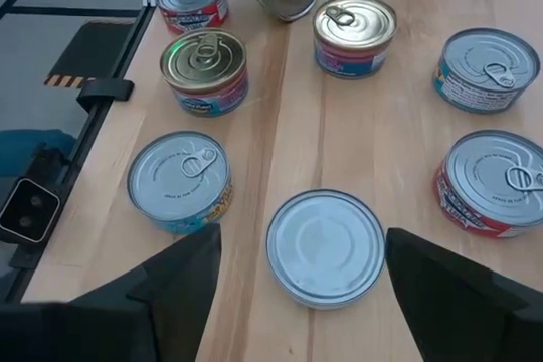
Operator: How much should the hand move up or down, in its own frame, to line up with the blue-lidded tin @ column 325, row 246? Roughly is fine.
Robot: Move 7 cm down.
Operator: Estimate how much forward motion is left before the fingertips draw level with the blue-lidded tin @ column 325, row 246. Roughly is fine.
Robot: Approx. 11 cm.
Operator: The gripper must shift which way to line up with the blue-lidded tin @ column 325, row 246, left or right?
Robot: I'd say right.
